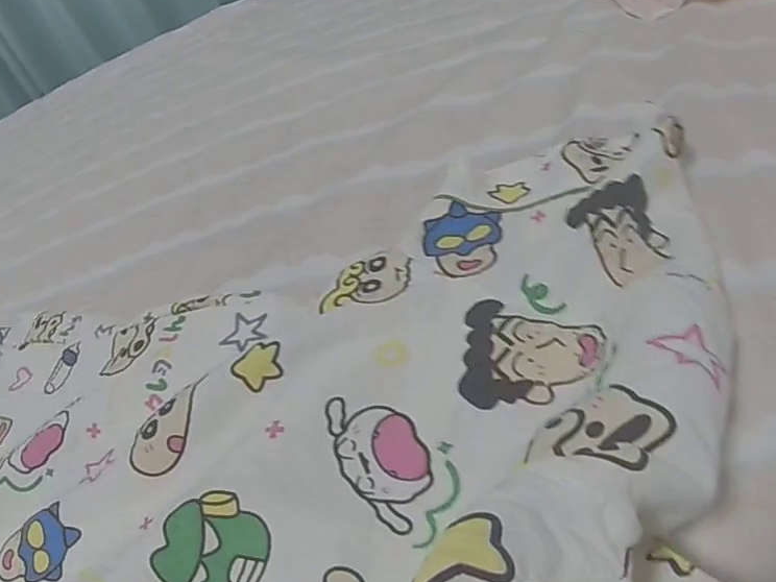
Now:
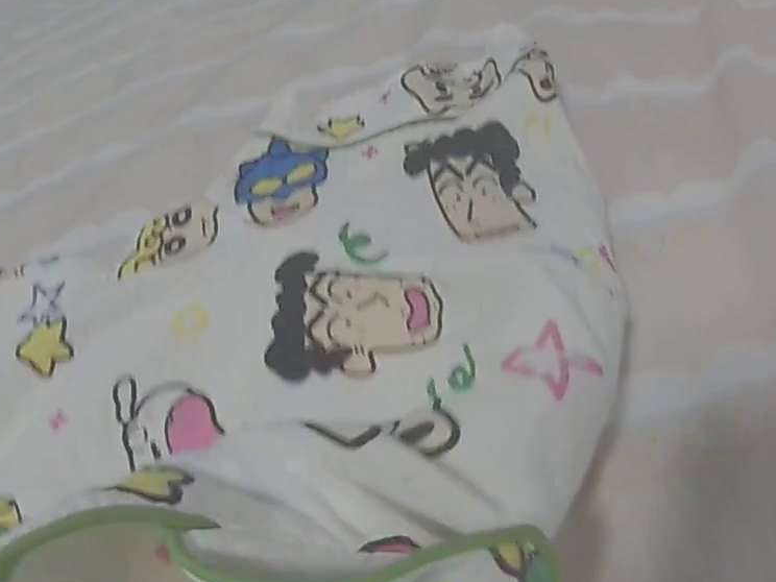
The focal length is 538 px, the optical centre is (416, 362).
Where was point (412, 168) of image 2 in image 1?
[573, 221]
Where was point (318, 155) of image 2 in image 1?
[492, 217]
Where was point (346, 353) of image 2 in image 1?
[529, 385]
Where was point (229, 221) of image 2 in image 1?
[421, 271]
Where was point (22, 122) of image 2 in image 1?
[197, 168]
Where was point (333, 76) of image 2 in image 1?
[495, 144]
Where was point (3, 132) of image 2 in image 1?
[179, 176]
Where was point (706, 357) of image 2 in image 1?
out of view
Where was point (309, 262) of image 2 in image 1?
[494, 308]
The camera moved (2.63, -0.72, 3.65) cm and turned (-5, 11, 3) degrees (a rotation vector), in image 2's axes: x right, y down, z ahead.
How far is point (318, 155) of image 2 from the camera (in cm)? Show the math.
Match in image 1: (492, 217)
Lens distortion: too large to triangulate
Estimated depth ≈ 22.4 cm
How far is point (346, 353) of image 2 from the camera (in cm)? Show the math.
Match in image 1: (529, 385)
Lens distortion: small
With the camera's turn undone = (529, 385) rotated by (5, -11, -3) degrees = (424, 335)
Shift in x = 424 − 346 = 78 px
Pixels from centre = 424 − 416 = 8 px
Depth = (focal length × move right − pixels from centre × move ahead) ÷ shift = (538 × 2.63 − 8 × 3.65) ÷ 78 = (1414.94 − 29.2) ÷ 78 = 1385.74 ÷ 78 = 17.8 cm
